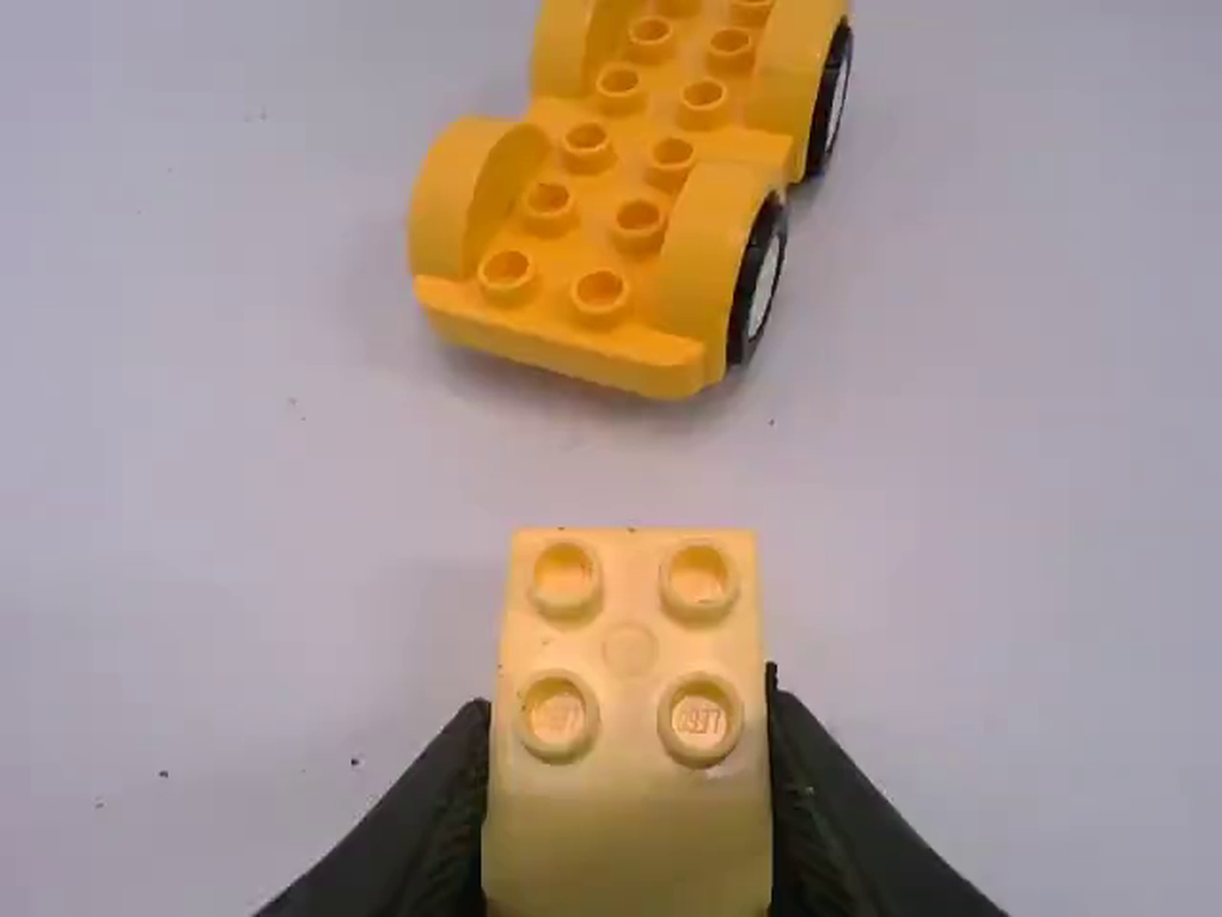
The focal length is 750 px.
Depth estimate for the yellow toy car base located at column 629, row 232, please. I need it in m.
I'd say 0.118 m.
